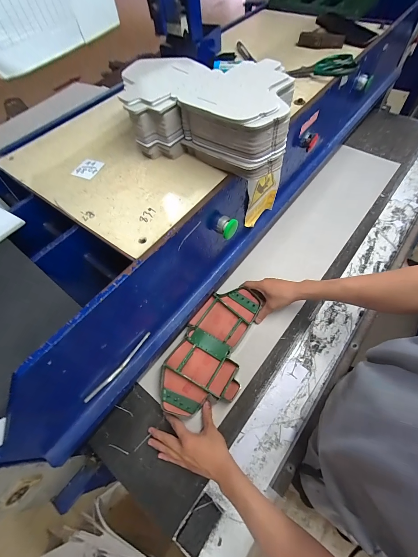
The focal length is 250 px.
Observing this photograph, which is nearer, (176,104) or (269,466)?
(176,104)

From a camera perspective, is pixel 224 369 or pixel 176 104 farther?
pixel 224 369

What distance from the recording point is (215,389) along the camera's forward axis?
1.648ft

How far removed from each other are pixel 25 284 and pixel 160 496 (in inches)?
18.16

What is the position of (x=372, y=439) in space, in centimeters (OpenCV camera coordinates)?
(18.3, 18.1, 26.1)

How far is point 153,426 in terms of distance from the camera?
19.91 inches

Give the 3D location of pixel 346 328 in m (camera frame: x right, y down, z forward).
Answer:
(0.350, 0.130, 0.614)

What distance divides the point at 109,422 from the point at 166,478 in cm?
16.5

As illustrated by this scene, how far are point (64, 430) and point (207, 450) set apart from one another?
24.6 cm

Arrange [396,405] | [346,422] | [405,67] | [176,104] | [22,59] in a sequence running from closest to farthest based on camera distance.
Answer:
[396,405], [346,422], [176,104], [22,59], [405,67]

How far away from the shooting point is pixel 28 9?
0.443 metres

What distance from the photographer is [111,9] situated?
0.538 metres

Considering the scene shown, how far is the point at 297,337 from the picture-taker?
0.584 metres

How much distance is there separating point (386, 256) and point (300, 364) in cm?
43.5

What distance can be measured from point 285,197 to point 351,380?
47.7cm

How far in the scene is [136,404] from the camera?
537mm

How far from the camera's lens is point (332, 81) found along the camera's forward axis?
0.565m

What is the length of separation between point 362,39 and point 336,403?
0.869m

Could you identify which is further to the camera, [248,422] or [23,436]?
[248,422]

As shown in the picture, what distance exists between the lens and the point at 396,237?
0.756 meters

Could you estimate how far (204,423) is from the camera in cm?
48.4

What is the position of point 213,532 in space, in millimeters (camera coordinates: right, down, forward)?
(10, 477, 432)

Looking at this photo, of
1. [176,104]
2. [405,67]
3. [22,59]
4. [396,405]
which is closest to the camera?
[396,405]
